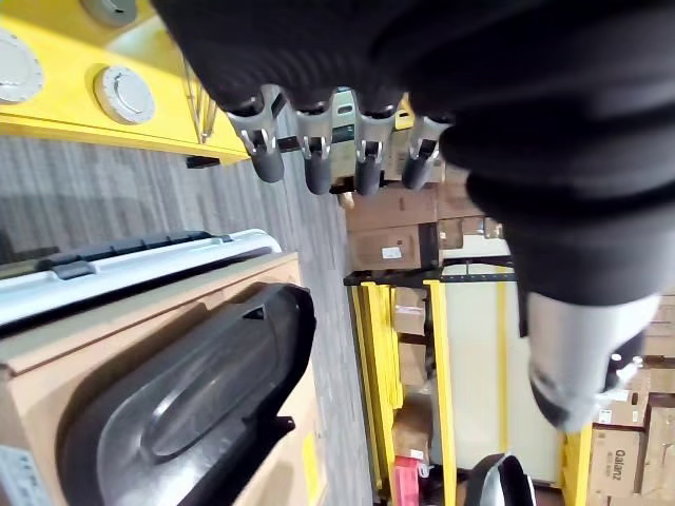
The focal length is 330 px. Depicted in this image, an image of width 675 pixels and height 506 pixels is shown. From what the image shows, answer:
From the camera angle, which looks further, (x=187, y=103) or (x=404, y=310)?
(x=404, y=310)

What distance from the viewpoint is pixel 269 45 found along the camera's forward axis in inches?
2.54

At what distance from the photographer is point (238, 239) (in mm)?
440

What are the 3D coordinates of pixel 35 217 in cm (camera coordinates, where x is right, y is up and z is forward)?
(-61.1, 10.8, 64.5)

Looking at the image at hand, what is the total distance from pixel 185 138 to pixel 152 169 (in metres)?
0.235

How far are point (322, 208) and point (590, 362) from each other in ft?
5.883

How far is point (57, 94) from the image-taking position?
0.489 meters

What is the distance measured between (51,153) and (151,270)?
60.9 cm

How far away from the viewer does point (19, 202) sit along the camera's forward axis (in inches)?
24.39

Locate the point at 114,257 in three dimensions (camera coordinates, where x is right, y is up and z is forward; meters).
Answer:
(-0.206, 0.013, 0.293)

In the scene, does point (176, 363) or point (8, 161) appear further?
point (8, 161)

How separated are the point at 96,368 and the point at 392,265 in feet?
6.024

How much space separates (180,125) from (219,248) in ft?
1.516

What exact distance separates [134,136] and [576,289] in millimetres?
742

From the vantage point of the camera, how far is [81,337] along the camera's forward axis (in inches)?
8.46

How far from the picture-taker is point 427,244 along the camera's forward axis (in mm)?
1889

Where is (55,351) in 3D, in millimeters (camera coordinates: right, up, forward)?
(-179, -49, 203)

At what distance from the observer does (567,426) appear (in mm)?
98

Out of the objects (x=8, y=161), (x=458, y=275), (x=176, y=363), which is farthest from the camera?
(x=458, y=275)

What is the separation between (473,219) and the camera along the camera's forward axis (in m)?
1.773

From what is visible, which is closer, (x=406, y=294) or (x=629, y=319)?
(x=629, y=319)

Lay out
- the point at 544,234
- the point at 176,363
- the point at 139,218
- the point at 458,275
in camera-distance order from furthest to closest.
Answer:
the point at 458,275 → the point at 139,218 → the point at 176,363 → the point at 544,234

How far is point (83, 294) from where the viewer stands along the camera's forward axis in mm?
249
